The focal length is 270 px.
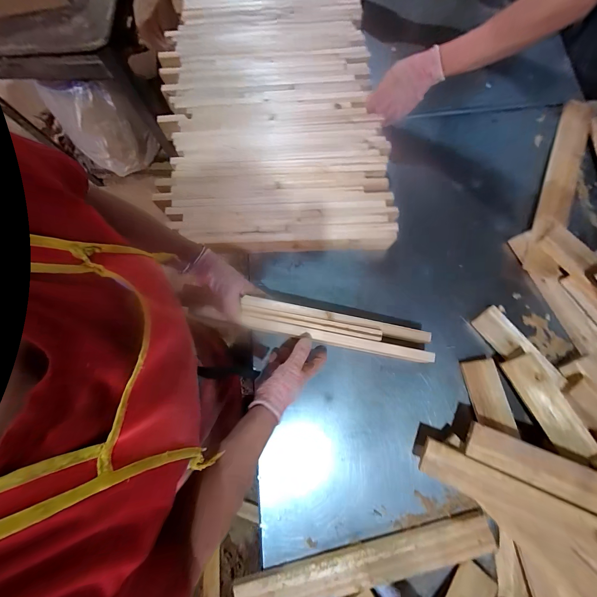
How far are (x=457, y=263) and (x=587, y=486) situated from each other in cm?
44.8

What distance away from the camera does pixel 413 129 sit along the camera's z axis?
2.440 ft

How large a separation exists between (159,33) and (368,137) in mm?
1837

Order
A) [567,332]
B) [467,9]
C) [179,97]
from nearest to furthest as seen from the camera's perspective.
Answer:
[567,332] → [179,97] → [467,9]

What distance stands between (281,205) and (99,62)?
899mm

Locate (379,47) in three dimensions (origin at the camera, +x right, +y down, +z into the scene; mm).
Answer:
(227, -706, 759)

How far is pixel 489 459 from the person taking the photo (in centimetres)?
48.1

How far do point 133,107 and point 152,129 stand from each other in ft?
0.326

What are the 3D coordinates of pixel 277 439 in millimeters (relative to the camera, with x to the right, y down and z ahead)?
(-44, 299, 573)

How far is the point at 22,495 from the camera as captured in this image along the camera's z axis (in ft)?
0.492

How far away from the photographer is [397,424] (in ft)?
1.851

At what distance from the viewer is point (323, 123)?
0.659m

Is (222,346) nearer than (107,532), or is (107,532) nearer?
(107,532)

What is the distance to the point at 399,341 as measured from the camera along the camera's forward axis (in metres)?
0.537

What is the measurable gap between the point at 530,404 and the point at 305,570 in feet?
1.759

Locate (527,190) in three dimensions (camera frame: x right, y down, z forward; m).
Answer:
(0.560, -0.264, 0.661)

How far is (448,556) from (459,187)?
0.786m

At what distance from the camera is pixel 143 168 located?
140.5 centimetres

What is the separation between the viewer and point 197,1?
2.585 ft

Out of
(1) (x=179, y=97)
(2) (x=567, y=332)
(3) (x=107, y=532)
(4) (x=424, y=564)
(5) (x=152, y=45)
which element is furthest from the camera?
(5) (x=152, y=45)

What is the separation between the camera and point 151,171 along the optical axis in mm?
1423

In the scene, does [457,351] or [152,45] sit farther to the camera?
[152,45]
